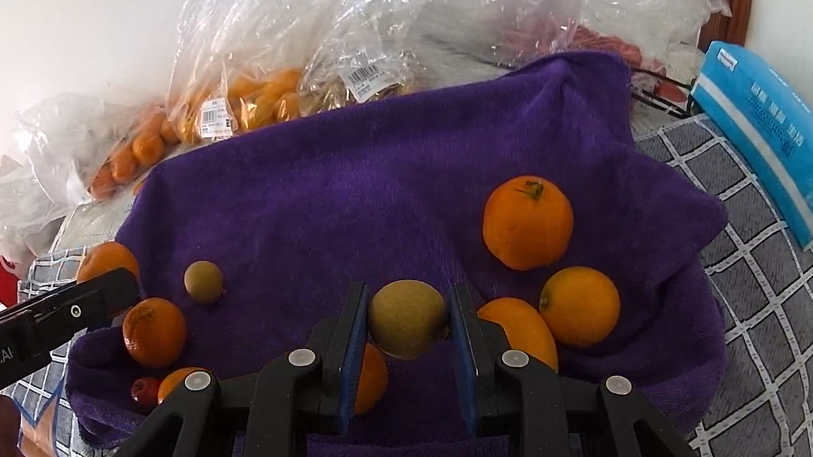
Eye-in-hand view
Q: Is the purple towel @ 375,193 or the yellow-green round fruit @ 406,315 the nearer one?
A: The yellow-green round fruit.
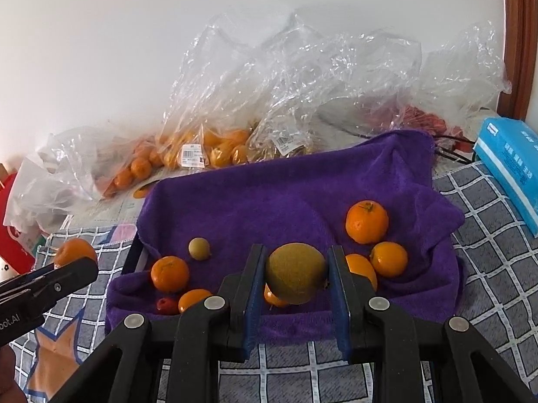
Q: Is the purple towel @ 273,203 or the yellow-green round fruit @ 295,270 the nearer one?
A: The yellow-green round fruit.
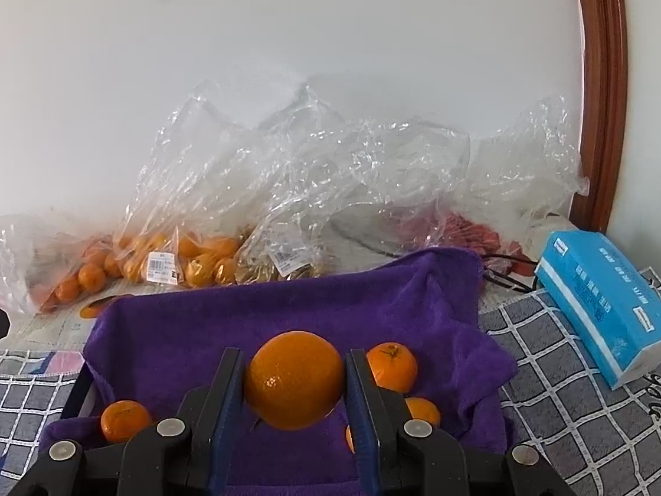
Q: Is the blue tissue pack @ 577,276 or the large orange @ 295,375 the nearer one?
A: The large orange.
